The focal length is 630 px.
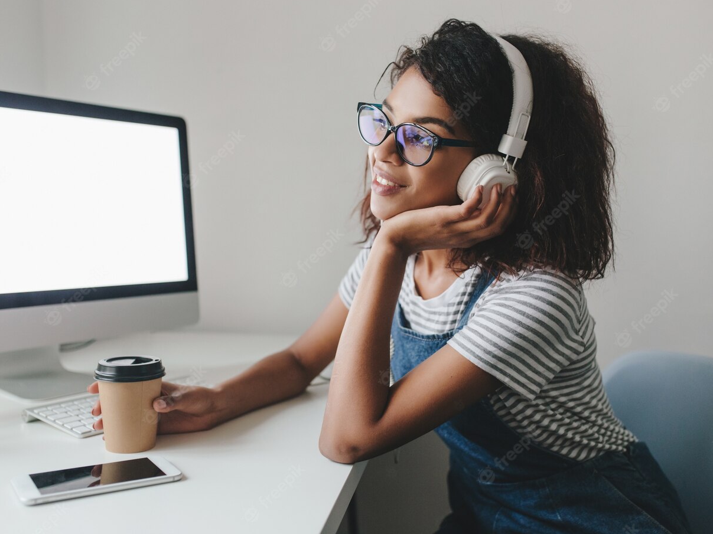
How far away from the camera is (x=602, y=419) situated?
0.96m

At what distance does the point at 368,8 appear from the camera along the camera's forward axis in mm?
1544

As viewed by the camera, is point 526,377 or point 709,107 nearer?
point 526,377

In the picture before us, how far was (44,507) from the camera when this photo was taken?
657 mm

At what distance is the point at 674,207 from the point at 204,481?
1.21m

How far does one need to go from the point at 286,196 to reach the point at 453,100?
835 mm

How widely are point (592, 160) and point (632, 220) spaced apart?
594 millimetres

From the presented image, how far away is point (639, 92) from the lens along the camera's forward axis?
56.1 inches

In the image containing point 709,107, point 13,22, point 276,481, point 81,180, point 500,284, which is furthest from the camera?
point 13,22

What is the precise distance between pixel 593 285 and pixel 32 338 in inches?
46.9

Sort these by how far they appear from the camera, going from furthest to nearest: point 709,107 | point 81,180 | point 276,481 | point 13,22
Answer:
point 13,22 → point 709,107 → point 81,180 → point 276,481

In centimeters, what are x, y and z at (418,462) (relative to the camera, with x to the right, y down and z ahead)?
(16, 51, 163)

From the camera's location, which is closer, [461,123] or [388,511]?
[461,123]

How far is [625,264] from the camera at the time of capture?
4.82ft

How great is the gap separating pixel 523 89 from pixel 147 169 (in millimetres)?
726

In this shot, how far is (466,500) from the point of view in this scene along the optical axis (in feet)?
3.39

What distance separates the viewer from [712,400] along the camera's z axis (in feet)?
3.43

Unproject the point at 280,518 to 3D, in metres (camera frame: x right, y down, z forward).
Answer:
(-0.08, 0.26, 0.64)

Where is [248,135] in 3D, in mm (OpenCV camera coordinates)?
(-287, -350, 1662)

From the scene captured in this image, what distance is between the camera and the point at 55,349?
1.20 metres

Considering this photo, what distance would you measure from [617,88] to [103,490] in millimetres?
1327

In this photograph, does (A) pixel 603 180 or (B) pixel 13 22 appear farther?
(B) pixel 13 22

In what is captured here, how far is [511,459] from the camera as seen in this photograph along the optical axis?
92cm
